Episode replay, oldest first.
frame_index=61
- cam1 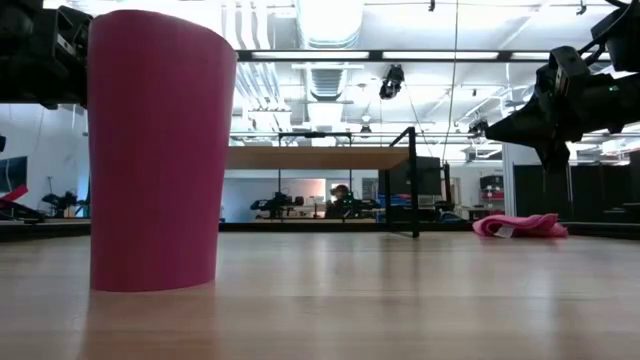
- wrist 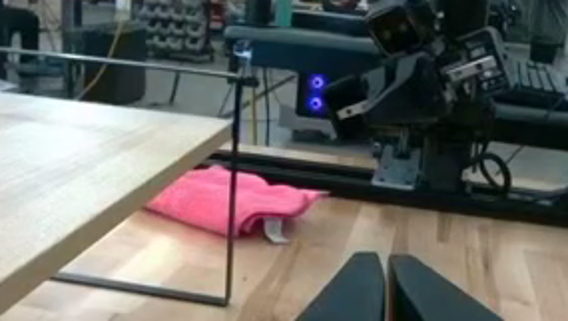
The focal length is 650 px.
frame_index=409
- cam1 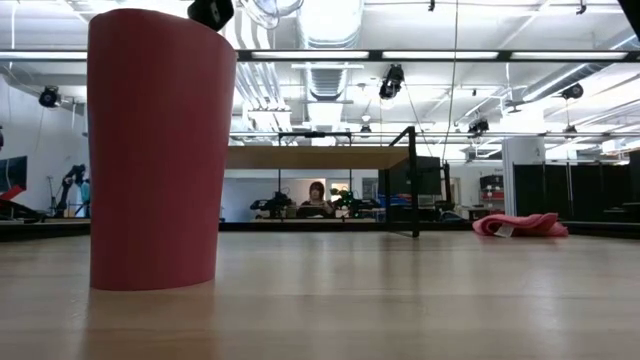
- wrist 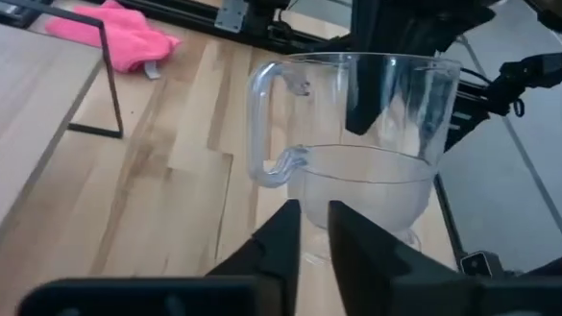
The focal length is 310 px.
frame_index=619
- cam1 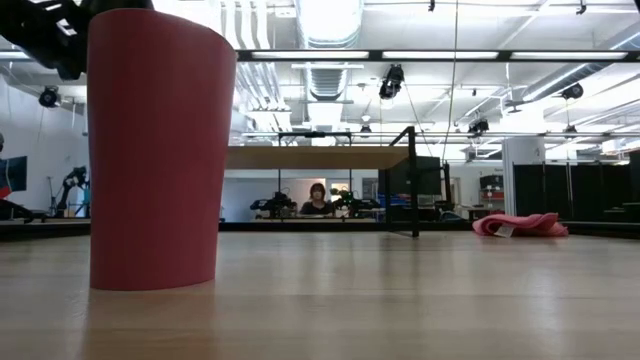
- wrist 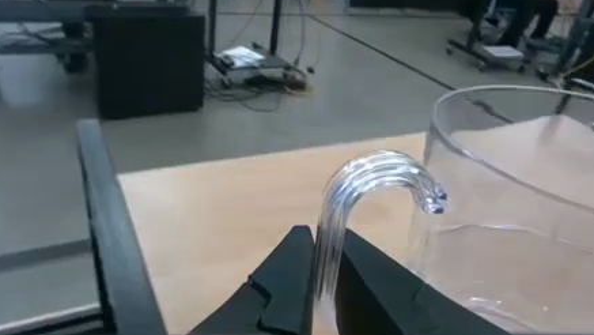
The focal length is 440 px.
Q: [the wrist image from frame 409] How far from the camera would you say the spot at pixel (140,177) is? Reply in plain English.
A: I'd estimate 41.7 centimetres.
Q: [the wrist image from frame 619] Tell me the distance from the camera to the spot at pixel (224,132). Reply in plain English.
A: Somewhere near 220.4 centimetres.
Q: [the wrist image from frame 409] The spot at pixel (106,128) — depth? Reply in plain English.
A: 44.4 centimetres from the camera.
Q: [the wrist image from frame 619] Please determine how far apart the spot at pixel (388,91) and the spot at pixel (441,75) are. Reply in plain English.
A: They're about 59.7 centimetres apart.
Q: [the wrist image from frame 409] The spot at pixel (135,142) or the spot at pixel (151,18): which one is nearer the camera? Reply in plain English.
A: I'd say the spot at pixel (135,142).
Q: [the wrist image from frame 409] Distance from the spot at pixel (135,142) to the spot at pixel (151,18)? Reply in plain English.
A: Estimated: 29.9 centimetres.
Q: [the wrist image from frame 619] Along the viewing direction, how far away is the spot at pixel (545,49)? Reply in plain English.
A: The camera is 379.8 centimetres from the spot at pixel (545,49).
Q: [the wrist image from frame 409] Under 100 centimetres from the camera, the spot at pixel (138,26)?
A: yes
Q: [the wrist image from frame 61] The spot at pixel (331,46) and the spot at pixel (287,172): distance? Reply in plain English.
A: Somewhere around 36.0 centimetres.
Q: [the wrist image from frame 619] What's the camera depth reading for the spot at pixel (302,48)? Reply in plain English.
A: 343.3 centimetres, roughly.
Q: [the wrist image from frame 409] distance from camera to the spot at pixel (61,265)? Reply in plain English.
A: The camera is 33.4 centimetres from the spot at pixel (61,265).
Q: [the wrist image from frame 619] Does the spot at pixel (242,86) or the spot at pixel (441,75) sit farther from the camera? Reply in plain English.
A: The farther one is the spot at pixel (441,75).
